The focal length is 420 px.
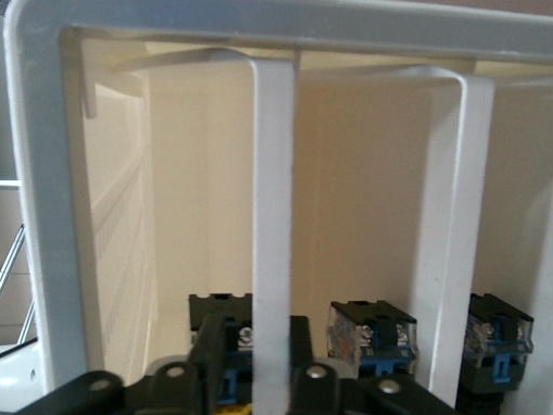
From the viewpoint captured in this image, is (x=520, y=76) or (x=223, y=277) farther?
(x=223, y=277)

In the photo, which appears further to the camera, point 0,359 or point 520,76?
point 0,359

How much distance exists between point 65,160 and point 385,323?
14.4cm

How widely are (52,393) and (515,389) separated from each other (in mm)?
206

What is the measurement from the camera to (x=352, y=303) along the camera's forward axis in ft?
0.68

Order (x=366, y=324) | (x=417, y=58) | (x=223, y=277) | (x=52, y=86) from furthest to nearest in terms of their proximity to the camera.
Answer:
(x=223, y=277)
(x=366, y=324)
(x=417, y=58)
(x=52, y=86)

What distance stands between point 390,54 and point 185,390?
11.0cm

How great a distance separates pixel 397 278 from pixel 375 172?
0.05 m

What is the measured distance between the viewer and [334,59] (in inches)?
5.12

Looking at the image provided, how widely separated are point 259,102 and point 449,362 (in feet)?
0.41

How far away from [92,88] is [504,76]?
5.79 inches

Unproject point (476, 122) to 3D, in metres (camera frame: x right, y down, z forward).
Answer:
(0.068, -0.029, 0.141)

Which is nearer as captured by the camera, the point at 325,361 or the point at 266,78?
the point at 266,78

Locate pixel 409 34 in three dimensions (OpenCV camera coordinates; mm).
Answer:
(38, -50, 120)

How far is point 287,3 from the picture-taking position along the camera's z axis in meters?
0.11

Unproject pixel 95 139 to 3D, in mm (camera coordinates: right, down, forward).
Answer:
(-57, -21, 132)

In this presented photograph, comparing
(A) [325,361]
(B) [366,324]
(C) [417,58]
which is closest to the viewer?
(C) [417,58]

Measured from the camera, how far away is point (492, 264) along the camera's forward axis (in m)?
0.23

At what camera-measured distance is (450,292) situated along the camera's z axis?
0.16 meters

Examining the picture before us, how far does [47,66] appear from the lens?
9.9 cm

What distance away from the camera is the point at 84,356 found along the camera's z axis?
0.12 metres

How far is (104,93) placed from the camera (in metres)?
0.15

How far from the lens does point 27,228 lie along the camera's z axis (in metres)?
0.11
